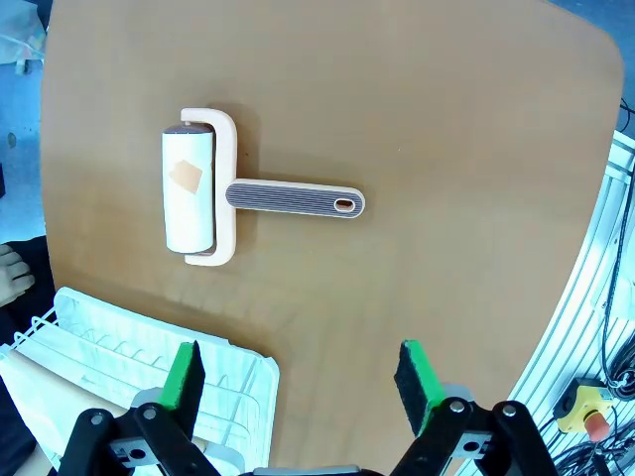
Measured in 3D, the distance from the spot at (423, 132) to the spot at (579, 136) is 15.5 cm.
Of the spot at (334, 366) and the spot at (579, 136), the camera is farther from the spot at (334, 366).
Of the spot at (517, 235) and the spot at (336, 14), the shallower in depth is the spot at (336, 14).
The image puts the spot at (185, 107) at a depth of 29.3 cm.
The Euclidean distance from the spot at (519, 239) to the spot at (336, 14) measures 25.5 cm.
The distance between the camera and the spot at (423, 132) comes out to 27.9 cm.
